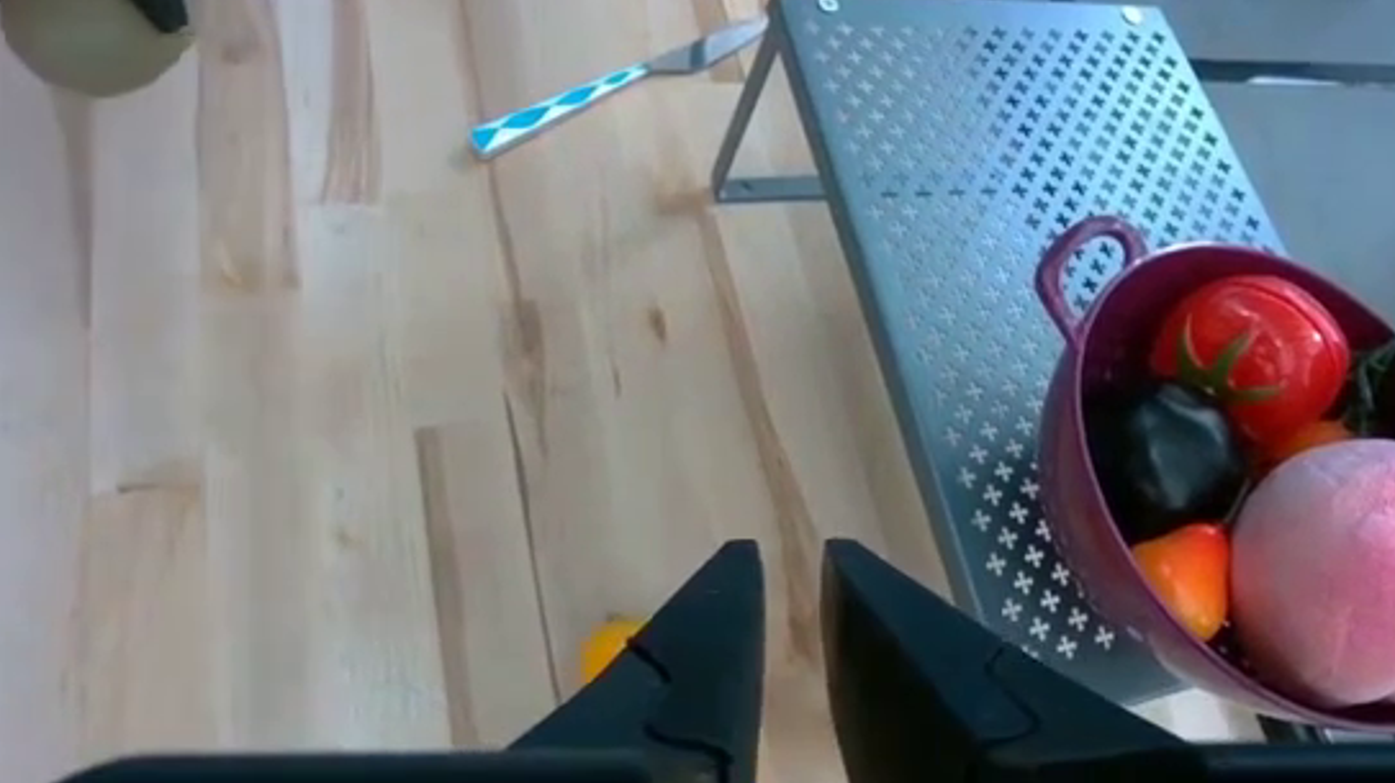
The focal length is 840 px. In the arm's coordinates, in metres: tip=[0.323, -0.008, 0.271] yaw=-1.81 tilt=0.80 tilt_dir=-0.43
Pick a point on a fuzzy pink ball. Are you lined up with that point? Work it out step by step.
Fuzzy pink ball: pixel (1355, 635)
Spot straight below the gripper: (631, 745)
Error right in the image ≈ 0.158 m
Error up in the image ≈ 0.012 m
Image right, in the arm's axes = (cos(yaw), sin(yaw)) = (cos(-1.81), sin(-1.81)) = (-0.237, -0.972)
Image up, in the arm's axes = (-sin(yaw), cos(yaw)) = (0.972, -0.237)
Move = error right * image right + error up * image up = 0.158 * (-0.237, -0.972) + 0.012 * (0.972, -0.237) = (-0.026, -0.156) m
Goal = tip + move = (0.323, -0.008) + (-0.026, -0.156) = (0.297, -0.164) m
Length of the move = sqrt((-0.026)^2 + (-0.156)^2) = 0.158 m
Lined up (within 0.02 m)? 0.158 >= 0.02, so no
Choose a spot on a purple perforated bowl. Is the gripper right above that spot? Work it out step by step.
Purple perforated bowl: pixel (1108, 335)
Spot straight below the gripper: (631, 745)
Error right in the image ≈ 0.128 m
Error up in the image ≈ 0.111 m
Image right, in the arm's axes = (cos(yaw), sin(yaw)) = (cos(-1.81), sin(-1.81)) = (-0.237, -0.972)
Image up, in the arm's axes = (-sin(yaw), cos(yaw)) = (0.972, -0.237)
Move = error right * image right + error up * image up = 0.128 * (-0.237, -0.972) + 0.111 * (0.972, -0.237) = (0.078, -0.151) m
Goal = tip + move = (0.323, -0.008) + (0.078, -0.151) = (0.401, -0.159) m
Length of the move = sqrt(0.078^2 + (-0.151)^2) = 0.170 m
Lined up (within 0.02 m)? 0.170 >= 0.02, so no
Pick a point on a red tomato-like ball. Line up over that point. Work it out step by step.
Red tomato-like ball: pixel (1252, 345)
Spot straight below the gripper: (631, 745)
Error right in the image ≈ 0.165 m
Error up in the image ≈ 0.101 m
Image right, in the arm's axes = (cos(yaw), sin(yaw)) = (cos(-1.81), sin(-1.81)) = (-0.237, -0.972)
Image up, in the arm's axes = (-sin(yaw), cos(yaw)) = (0.972, -0.237)
Move = error right * image right + error up * image up = 0.165 * (-0.237, -0.972) + 0.101 * (0.972, -0.237) = (0.059, -0.184) m
Goal = tip + move = (0.323, -0.008) + (0.059, -0.184) = (0.382, -0.192) m
Length of the move = sqrt(0.059^2 + (-0.184)^2) = 0.193 m
Lined up already (within 0.02 m)? 0.193 >= 0.02, so no
